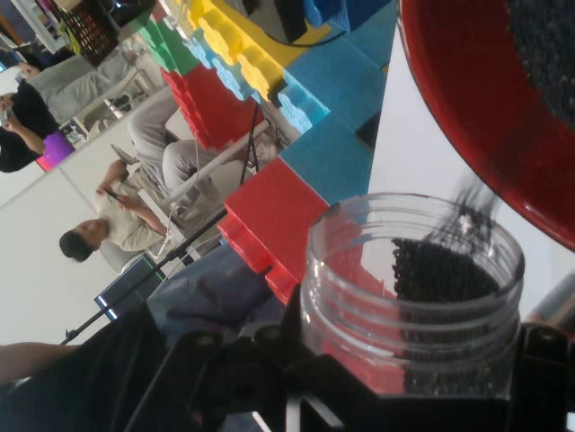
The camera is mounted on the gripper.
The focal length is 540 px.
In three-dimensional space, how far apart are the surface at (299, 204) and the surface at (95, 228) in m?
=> It comes to 2.04 m.
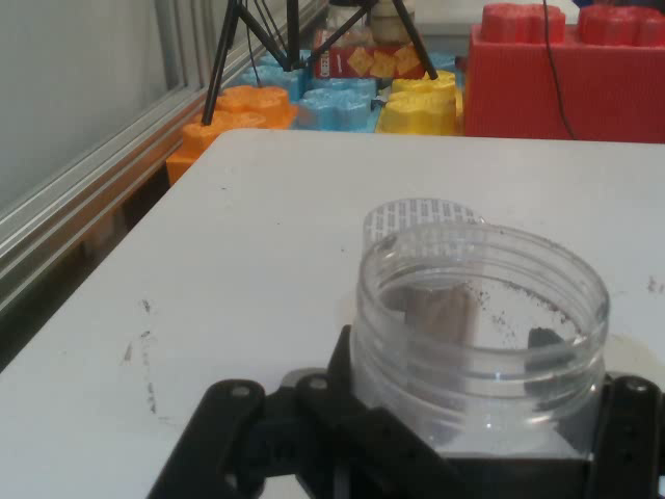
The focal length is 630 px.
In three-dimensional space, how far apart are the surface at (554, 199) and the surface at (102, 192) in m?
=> It comes to 0.52 m.
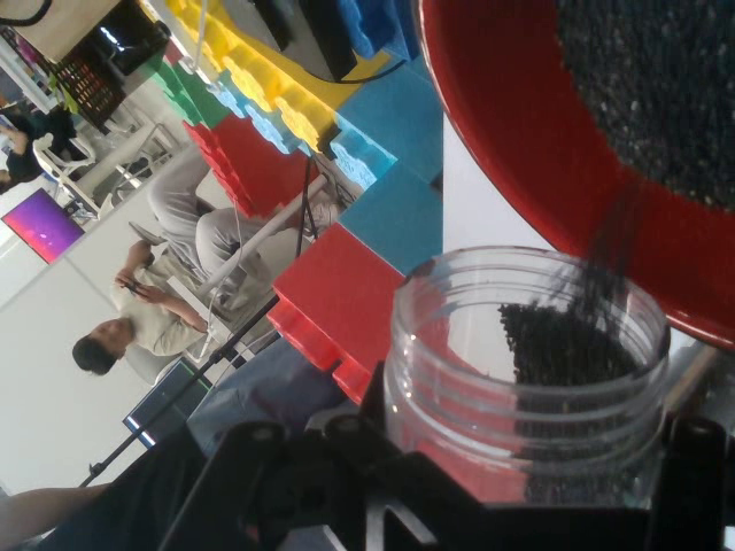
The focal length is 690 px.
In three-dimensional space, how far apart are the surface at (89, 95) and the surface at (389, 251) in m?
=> It comes to 0.86 m.
